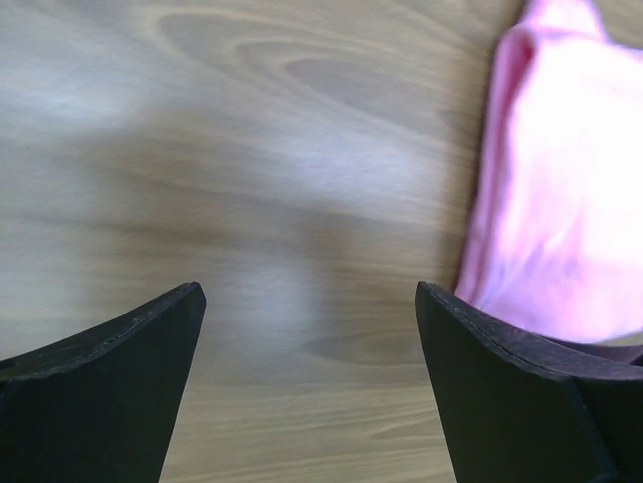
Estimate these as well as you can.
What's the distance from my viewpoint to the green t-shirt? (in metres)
Green t-shirt not visible.

Looking at this photo, is point x=91, y=185 farther from the camera than point x=611, y=248? Reply YES or NO.
NO.

Which of these two is further from the camera: point x=89, y=323, point x=441, y=74?
Point x=441, y=74.

